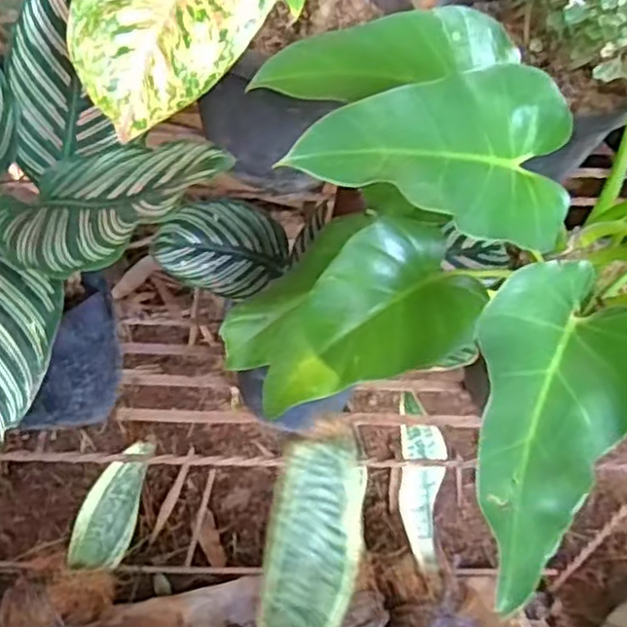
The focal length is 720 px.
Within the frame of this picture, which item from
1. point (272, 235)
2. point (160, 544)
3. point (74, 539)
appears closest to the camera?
point (272, 235)

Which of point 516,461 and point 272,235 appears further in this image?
point 272,235

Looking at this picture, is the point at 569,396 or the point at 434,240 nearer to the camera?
the point at 569,396

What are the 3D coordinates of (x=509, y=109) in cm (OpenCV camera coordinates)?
(11.9, -12.8, 46.1)

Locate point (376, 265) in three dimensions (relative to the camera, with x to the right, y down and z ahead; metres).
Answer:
(0.044, -0.038, 0.551)

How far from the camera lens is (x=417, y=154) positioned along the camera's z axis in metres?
0.404

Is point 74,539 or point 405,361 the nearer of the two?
point 405,361

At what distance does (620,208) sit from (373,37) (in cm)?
30.3

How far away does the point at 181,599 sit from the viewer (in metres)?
0.887

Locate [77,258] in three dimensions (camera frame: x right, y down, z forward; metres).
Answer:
(-0.149, -0.035, 0.433)

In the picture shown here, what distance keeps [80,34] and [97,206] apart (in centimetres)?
11.7

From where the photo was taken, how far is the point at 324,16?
720mm

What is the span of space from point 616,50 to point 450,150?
32.0cm

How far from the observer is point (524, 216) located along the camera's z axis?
1.538 ft

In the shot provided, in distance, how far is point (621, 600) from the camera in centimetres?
105.7

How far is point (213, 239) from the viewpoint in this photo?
2.229 feet

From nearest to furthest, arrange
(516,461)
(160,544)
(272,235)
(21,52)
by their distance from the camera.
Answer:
1. (516,461)
2. (21,52)
3. (272,235)
4. (160,544)

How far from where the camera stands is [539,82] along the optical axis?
45.9 centimetres

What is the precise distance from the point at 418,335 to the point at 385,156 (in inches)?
7.26

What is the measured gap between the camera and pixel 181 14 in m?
0.455

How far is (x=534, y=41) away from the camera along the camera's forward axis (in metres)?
0.761

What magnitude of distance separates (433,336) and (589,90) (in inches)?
14.55

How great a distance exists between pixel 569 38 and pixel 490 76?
0.343 metres
